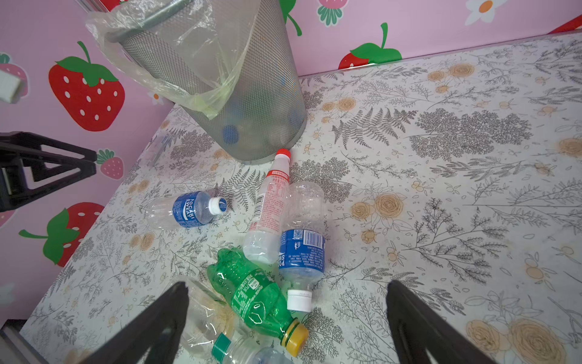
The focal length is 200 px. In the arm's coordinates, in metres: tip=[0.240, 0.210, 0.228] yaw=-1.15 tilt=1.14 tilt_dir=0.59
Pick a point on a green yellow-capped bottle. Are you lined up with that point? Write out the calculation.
Green yellow-capped bottle: pixel (252, 292)
Where the gripper would land if it went straight down: (345, 323)
Gap right in the image ~ -0.102 m
Gap up in the image ~ 0.031 m
Image right, in the arm's axes = (cos(yaw), sin(yaw)) = (cos(-1.15), sin(-1.15)) = (0.408, -0.913)
Image up, in the arm's axes = (-sin(yaw), cos(yaw)) = (0.913, 0.408)
Move = gap right * image right + gap up * image up = -0.102 * (0.408, -0.913) + 0.031 * (0.913, 0.408) = (-0.013, 0.106) m
New position = tip + move = (0.240, 0.210) + (-0.013, 0.106) = (0.227, 0.316) m
Distance to move = sqrt((-0.013)**2 + 0.106**2) = 0.107 m
Lined up (within 0.02 m)? 0.107 >= 0.02, so no
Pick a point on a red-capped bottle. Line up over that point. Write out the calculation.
Red-capped bottle: pixel (268, 207)
Where the gripper would land if it went straight down: (345, 323)
Gap right in the image ~ -0.086 m
Gap up in the image ~ 0.139 m
Image right, in the arm's axes = (cos(yaw), sin(yaw)) = (cos(-1.15), sin(-1.15)) = (0.408, -0.913)
Image up, in the arm's axes = (-sin(yaw), cos(yaw)) = (0.913, 0.408)
Move = gap right * image right + gap up * image up = -0.086 * (0.408, -0.913) + 0.139 * (0.913, 0.408) = (0.092, 0.135) m
New position = tip + move = (0.240, 0.210) + (0.092, 0.135) = (0.332, 0.345) m
Distance to move = sqrt(0.092**2 + 0.135**2) = 0.163 m
Lined up before moving (within 0.02 m)? 0.163 >= 0.02, so no
